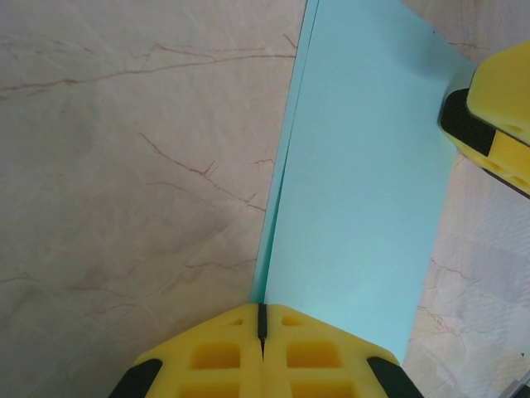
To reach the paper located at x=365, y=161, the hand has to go right.
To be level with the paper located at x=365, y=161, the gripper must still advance 34 millimetres.
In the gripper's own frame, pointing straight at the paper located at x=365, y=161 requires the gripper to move up.
